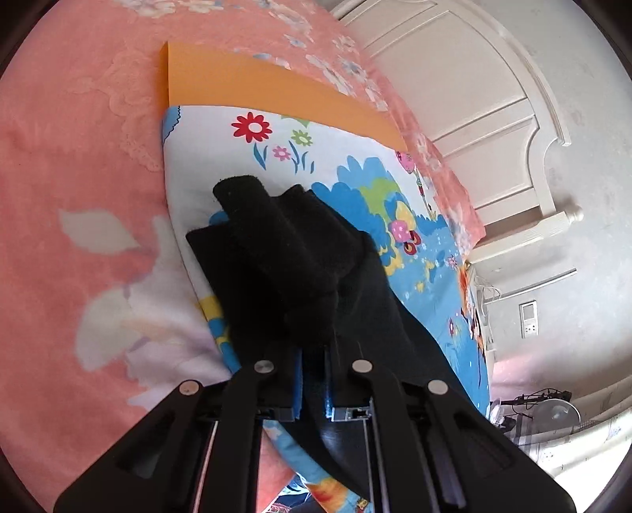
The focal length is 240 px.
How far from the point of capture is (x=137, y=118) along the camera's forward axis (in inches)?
5.27

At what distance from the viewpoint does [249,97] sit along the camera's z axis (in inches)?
8.15

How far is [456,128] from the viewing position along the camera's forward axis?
748mm

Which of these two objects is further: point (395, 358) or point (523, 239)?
point (523, 239)

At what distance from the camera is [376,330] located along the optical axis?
178mm

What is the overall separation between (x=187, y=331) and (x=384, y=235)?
0.882 ft

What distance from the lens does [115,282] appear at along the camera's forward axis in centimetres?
10.2

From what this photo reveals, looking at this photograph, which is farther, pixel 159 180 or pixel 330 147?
pixel 330 147

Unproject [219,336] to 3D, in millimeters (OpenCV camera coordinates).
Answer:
(-60, 48, 140)

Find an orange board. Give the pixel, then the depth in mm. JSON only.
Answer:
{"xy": [237, 83], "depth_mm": 201}

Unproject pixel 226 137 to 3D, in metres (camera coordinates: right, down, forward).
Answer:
(-0.075, -0.103, 0.177)

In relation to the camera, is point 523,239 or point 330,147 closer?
point 330,147

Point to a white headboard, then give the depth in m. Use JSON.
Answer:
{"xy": [474, 118], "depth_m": 0.684}

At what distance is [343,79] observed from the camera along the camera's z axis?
0.461 meters

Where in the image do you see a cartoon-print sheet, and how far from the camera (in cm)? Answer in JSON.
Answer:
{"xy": [245, 166], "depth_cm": 18.6}

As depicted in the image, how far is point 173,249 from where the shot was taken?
137 mm

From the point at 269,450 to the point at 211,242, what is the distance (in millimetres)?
155

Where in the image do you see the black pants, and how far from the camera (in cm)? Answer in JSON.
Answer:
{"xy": [284, 257], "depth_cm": 11.0}

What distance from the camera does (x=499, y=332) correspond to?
2.767 feet

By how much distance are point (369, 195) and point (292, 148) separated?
0.136 m

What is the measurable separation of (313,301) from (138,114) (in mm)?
204
